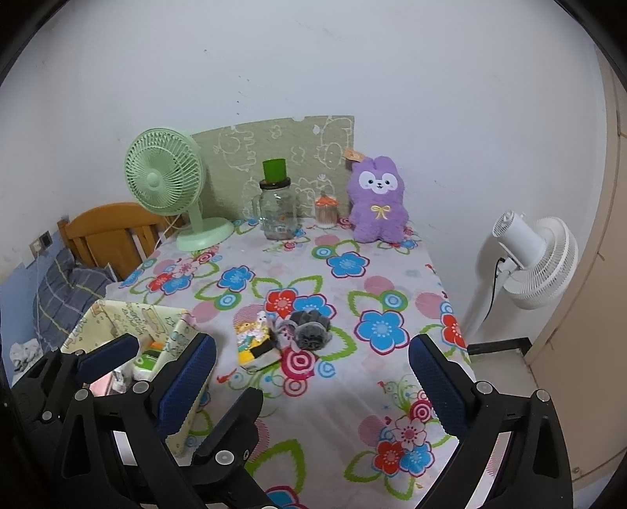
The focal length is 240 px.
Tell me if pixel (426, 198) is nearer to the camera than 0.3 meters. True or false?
False
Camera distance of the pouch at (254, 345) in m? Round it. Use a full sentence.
The depth of the pouch at (254, 345) is 0.29 meters.
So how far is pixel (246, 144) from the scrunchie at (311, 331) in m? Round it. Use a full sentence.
The direct distance between pixel (246, 144) and the scrunchie at (311, 331) works out to 0.54 meters.
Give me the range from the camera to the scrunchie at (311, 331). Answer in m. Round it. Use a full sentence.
The estimated depth of the scrunchie at (311, 331) from the camera is 0.29 meters.
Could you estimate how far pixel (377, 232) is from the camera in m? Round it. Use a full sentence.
Pixel (377, 232) lies at roughly 0.52 meters from the camera.
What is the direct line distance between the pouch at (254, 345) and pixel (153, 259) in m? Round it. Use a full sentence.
Measured point to point, the pouch at (254, 345) and pixel (153, 259) are 0.46 meters apart.
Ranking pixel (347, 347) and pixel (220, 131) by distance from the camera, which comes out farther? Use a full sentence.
Out of pixel (347, 347) and pixel (220, 131), the one further from the camera is pixel (220, 131).
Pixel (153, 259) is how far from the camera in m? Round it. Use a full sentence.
From where the picture was taken, pixel (153, 259) is about 0.55 meters away.
